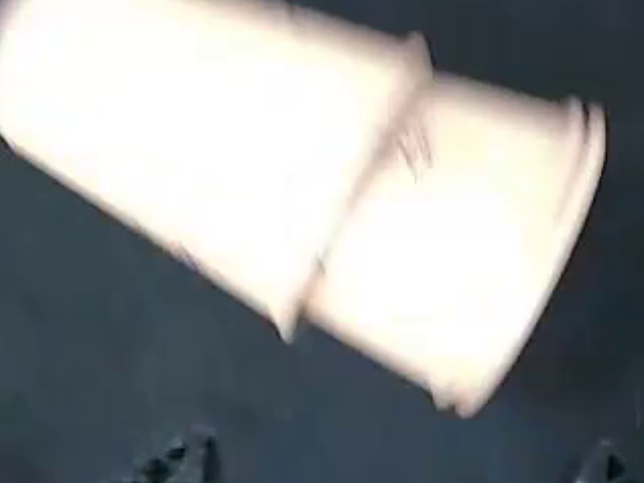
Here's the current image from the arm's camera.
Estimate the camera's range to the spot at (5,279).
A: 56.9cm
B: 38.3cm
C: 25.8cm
C
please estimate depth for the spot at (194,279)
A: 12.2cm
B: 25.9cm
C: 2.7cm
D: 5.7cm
B
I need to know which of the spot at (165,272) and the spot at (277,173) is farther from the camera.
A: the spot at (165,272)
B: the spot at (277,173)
A
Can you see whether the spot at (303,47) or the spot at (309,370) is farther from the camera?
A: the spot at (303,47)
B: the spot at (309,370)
B
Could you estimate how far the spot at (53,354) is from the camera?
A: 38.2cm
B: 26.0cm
B
